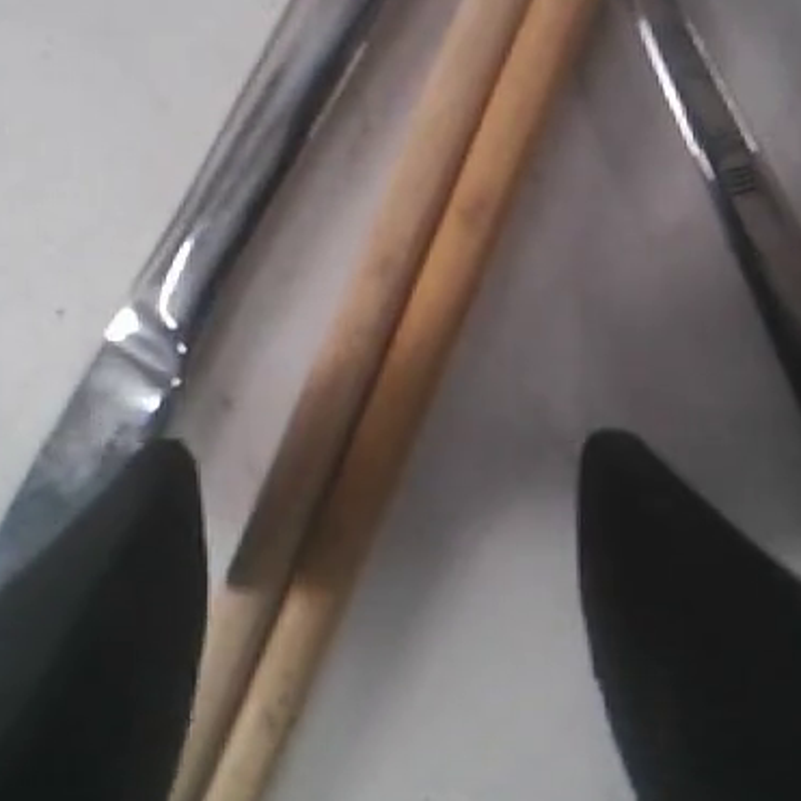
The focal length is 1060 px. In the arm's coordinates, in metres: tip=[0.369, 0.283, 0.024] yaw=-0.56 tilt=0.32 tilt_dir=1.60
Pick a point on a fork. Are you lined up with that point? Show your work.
Fork: pixel (765, 286)
Where the gripper would land: (391, 537)
Error right in the picture ≈ 0.044 m
Error up in the picture ≈ 0.033 m
Picture right, in the arm's axes = (cos(yaw), sin(yaw)) = (cos(-0.56), sin(-0.56)) = (0.847, -0.531)
Picture up, in the arm's axes = (-sin(yaw), cos(yaw)) = (0.531, 0.847)
Move = error right × picture right + error up × picture up = 0.044 × (0.847, -0.531) + 0.033 × (0.531, 0.847) = (0.055, 0.005) m
Goal = tip + move = (0.369, 0.283) + (0.055, 0.005) = (0.424, 0.288) m
Distance to move = √(0.055² + 0.005²) = 0.055 m
Lined up (within 0.02 m)? 0.055 ≥ 0.02, so no
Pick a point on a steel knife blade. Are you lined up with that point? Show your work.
Steel knife blade: pixel (273, 124)
Where the gripper would land: (391, 537)
Error right in the picture ≈ -0.016 m
Error up in the picture ≈ 0.052 m
Picture right, in the arm's axes = (cos(yaw), sin(yaw)) = (cos(-0.56), sin(-0.56)) = (0.847, -0.531)
Picture up, in the arm's axes = (-sin(yaw), cos(yaw)) = (0.531, 0.847)
Move = error right × picture right + error up × picture up = -0.016 × (0.847, -0.531) + 0.052 × (0.531, 0.847) = (0.014, 0.053) m
Goal = tip + move = (0.369, 0.283) + (0.014, 0.053) = (0.383, 0.336) m
Distance to move = √(0.014² + 0.053²) = 0.055 m
Lined up (within 0.02 m)? 0.055 ≥ 0.02, so no
